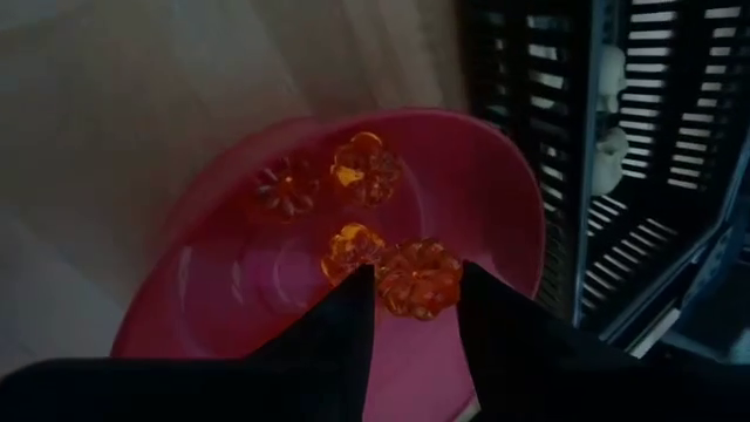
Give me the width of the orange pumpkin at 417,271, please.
Approximately 2.1 centimetres.
